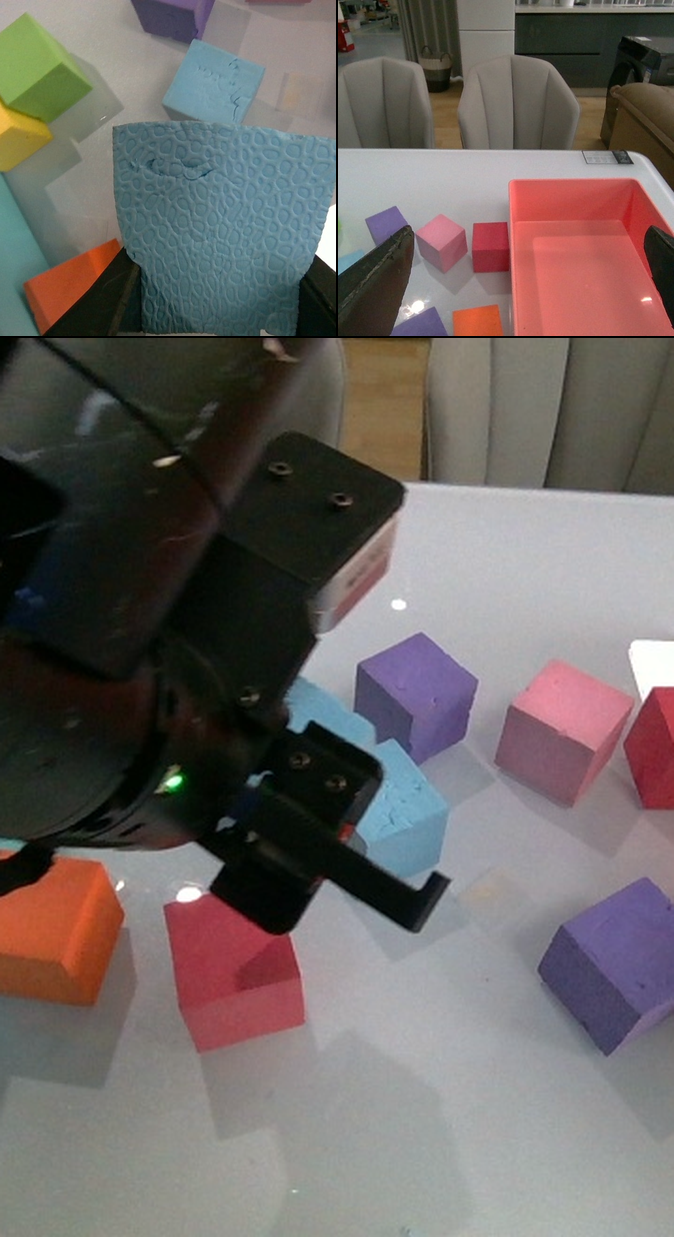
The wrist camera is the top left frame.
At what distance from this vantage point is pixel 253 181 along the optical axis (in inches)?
2.79

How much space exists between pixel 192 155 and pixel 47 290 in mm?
198

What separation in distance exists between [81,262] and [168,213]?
0.166 meters

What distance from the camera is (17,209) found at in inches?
11.37

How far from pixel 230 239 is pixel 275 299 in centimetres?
2.1

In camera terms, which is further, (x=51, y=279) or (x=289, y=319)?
(x=51, y=279)

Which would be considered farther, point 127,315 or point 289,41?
point 289,41

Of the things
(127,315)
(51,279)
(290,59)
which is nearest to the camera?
(127,315)

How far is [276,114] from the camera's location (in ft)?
0.862

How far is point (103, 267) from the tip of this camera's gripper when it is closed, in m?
0.149

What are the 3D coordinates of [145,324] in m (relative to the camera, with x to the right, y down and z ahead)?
(-0.006, 0.045, 0.079)

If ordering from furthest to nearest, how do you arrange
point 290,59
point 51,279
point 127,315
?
point 290,59 > point 51,279 > point 127,315

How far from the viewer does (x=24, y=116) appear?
266 mm

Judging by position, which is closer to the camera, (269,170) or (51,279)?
(269,170)

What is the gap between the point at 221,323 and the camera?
0.076 meters

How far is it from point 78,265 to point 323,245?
0.687ft

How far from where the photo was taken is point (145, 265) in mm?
77

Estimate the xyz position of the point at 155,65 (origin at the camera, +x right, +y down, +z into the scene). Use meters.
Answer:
(-0.013, -0.106, 0.292)

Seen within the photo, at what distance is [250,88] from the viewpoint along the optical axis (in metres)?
0.208

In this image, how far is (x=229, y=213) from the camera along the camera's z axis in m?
0.073

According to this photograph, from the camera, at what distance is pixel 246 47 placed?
276 millimetres

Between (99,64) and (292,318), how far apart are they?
0.294 m

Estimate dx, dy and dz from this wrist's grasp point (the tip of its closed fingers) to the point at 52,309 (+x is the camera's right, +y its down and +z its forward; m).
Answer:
(-0.101, 0.084, 0.111)

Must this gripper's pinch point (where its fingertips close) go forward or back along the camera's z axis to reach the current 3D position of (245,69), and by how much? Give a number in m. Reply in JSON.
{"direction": "forward", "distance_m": 0.109}

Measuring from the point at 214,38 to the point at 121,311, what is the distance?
282 mm

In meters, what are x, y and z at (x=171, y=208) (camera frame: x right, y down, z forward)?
(0.001, 0.011, 0.075)

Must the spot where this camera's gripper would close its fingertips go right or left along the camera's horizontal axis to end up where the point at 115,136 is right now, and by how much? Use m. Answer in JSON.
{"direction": "left", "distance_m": 0.028}
